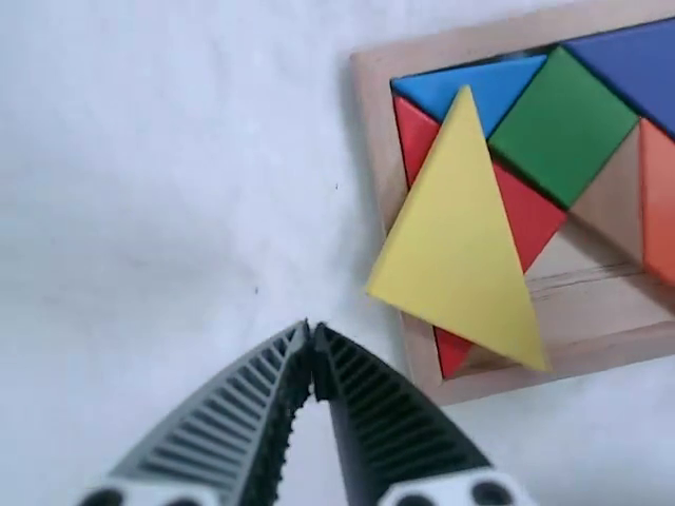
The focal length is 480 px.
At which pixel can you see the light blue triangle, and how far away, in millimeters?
(475, 83), 134 millimeters

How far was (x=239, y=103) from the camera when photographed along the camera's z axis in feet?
0.449

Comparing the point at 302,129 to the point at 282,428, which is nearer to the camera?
the point at 282,428

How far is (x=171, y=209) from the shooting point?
14.6 cm

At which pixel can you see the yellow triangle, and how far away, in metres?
(464,242), 0.142 metres

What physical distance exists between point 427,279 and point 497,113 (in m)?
0.051

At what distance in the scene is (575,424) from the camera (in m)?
0.170

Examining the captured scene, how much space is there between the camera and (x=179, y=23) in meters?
0.130

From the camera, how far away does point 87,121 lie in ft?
0.455

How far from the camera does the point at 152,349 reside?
160 mm

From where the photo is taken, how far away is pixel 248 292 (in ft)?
0.508

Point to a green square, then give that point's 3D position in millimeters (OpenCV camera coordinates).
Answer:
[564, 120], at (68, -36, 136)

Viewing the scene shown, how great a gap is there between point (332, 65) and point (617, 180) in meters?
0.090

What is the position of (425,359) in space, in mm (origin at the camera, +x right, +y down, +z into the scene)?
(33, 37, 157)

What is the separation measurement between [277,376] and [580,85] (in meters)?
0.113

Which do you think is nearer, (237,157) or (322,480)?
(237,157)

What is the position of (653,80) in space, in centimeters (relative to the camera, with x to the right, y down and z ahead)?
(9.0, -4.6, 13.2)

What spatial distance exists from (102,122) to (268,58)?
0.051 metres

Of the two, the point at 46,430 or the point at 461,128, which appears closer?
the point at 461,128

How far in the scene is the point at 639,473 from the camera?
6.99 inches
